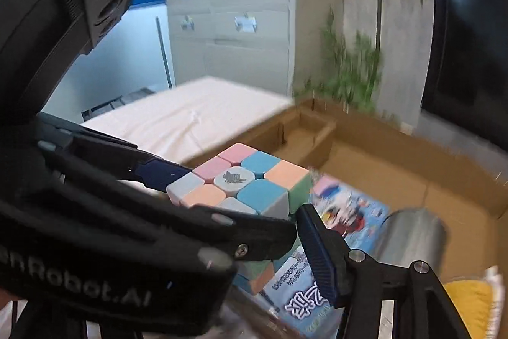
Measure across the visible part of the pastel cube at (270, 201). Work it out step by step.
Physical size ~ 2.4 cm
Edges: (243, 188), (288, 209)
Size in the image = sqrt((288 - 243)**2 + (209 - 188)**2) = 50 px
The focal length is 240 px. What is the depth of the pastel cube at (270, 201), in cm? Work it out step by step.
Depth = focal length * physical size / size in the image = 240 * 2.4 / 50 = 11.5 cm
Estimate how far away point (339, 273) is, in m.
0.071
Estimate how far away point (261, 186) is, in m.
0.115
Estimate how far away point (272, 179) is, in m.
0.119
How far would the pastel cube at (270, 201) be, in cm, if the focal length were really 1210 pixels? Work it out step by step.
Depth = focal length * physical size / size in the image = 1210 * 2.4 / 50 = 58.1 cm
